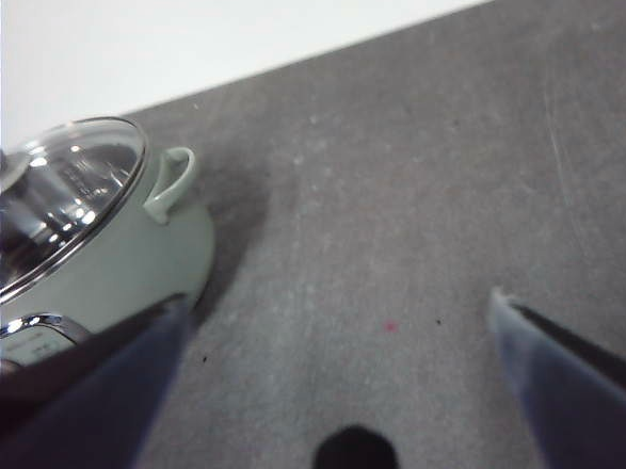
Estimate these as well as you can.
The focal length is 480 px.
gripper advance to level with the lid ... 32.5 centimetres
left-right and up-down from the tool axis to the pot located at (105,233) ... left 17.3 centimetres; down 6.6 centimetres
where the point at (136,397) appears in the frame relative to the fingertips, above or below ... below
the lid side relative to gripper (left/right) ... left
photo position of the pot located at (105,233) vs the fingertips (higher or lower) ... higher
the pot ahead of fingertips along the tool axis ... 19.9 centimetres
